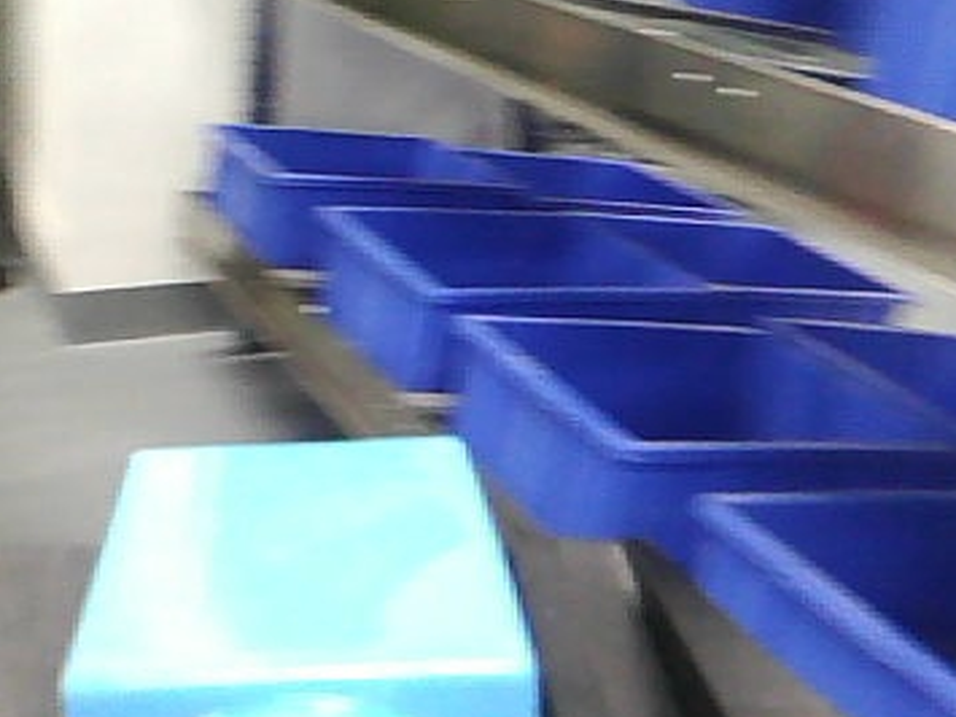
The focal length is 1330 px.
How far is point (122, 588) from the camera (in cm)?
9.5
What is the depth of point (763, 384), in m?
1.407
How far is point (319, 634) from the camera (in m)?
0.088
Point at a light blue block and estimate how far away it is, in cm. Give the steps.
Location: (302, 672)
Edge pixels: (65, 703), (537, 703)
Span in the image = 537 - 65 = 472 px
Physical span ≈ 3.0 cm
Distance = focal length · physical span / span in the image = 1330 · 3.0 / 472 = 8.5 cm
